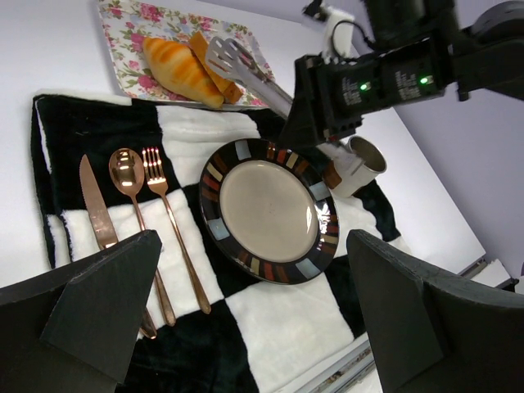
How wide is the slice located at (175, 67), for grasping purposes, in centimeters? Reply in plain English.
The slice located at (175, 67) is roughly 6.4 centimeters across.

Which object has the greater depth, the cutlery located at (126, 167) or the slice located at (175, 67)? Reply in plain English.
Between the cutlery located at (126, 167) and the slice located at (175, 67), the object deeper in the scene is the slice.

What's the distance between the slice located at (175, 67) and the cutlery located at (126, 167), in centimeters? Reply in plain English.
The actual distance between the slice located at (175, 67) and the cutlery located at (126, 167) is close to 18.2 centimeters.

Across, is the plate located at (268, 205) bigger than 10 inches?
No

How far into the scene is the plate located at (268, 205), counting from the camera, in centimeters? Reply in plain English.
The plate located at (268, 205) is at a depth of 46.0 centimeters.

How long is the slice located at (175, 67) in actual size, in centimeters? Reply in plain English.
Tip to tip, the slice located at (175, 67) measures about 12.2 centimeters.

